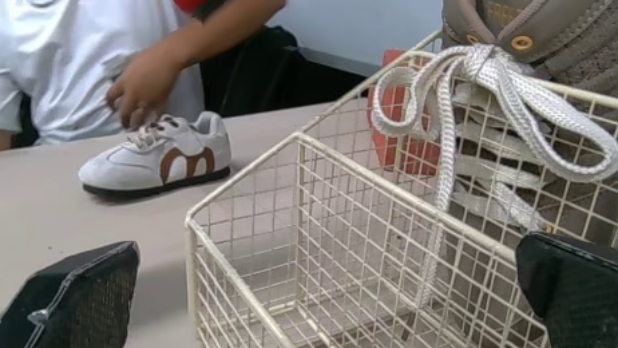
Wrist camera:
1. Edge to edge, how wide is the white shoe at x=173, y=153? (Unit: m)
about 0.067 meters
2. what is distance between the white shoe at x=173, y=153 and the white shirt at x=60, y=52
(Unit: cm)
about 47.3 centimeters
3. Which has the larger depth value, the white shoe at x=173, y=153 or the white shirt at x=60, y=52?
the white shirt
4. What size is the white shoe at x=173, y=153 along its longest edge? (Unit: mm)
about 147 millimeters
